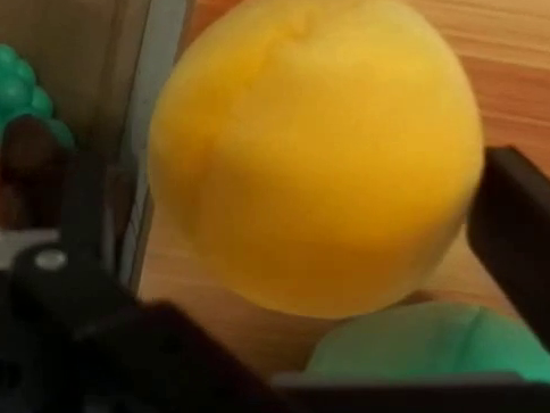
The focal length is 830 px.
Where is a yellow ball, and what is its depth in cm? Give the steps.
Position in the image: (314, 124)
Opposite edges: (210, 268), (432, 27)
Size in the image = sqrt((432 - 210)**2 + (268 - 27)**2) = 328 px
Real size ~ 6.1 cm
Depth = focal length * real size / size in the image = 830 * 6.1 / 328 = 15.4 cm
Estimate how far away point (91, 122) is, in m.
0.288
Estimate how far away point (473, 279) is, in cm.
21.6
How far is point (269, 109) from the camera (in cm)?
14.6
